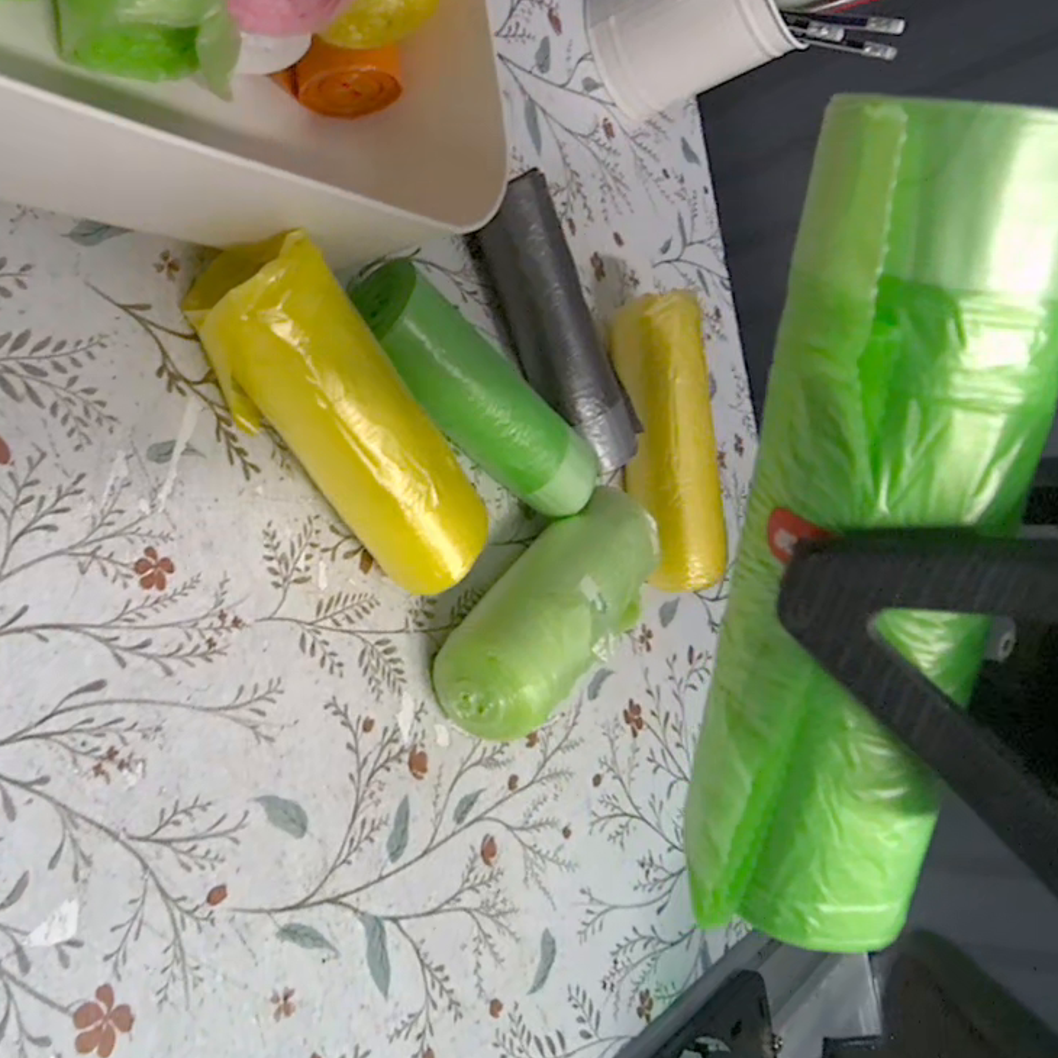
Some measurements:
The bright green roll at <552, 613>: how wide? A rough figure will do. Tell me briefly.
Something like 5cm.
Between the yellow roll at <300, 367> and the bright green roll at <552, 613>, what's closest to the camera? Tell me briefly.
The yellow roll.
